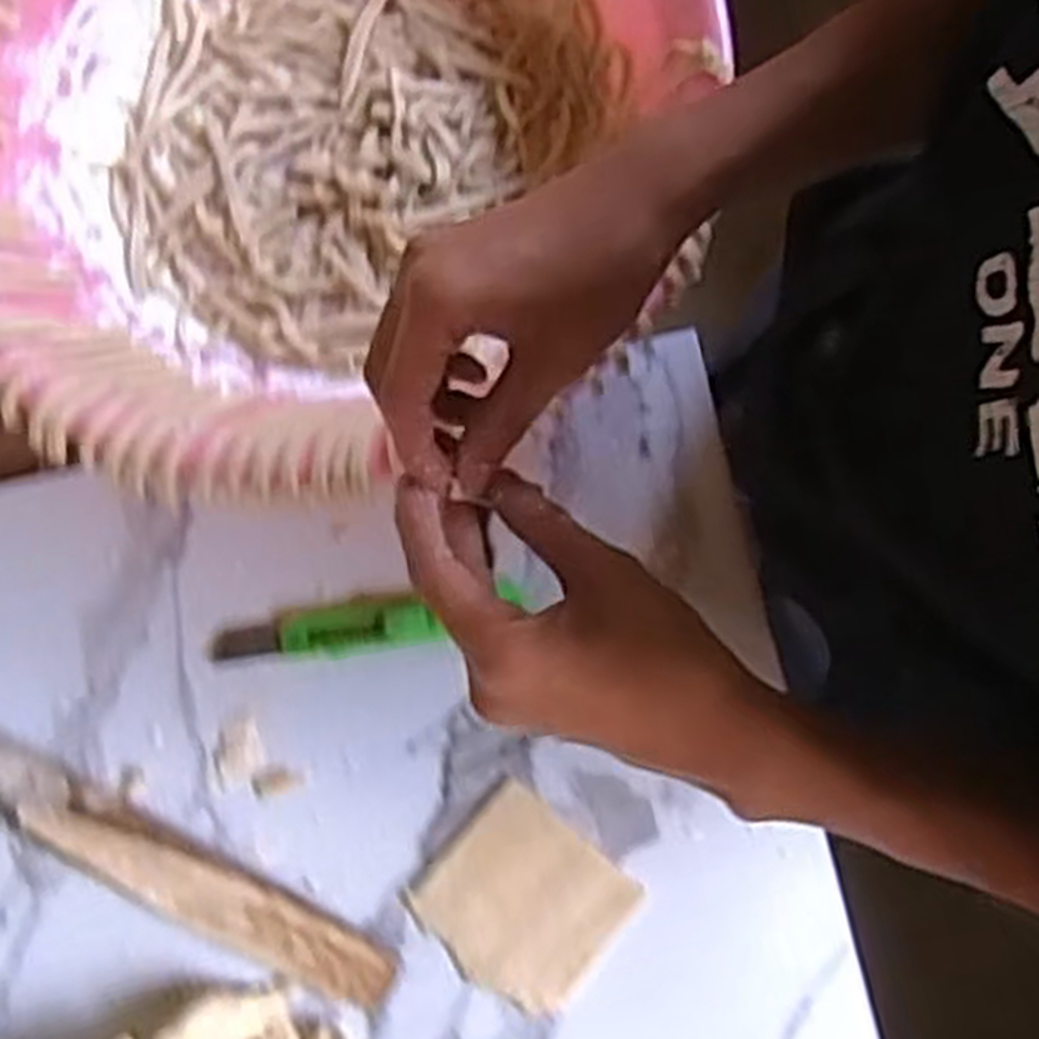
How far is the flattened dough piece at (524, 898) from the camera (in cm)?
62.0
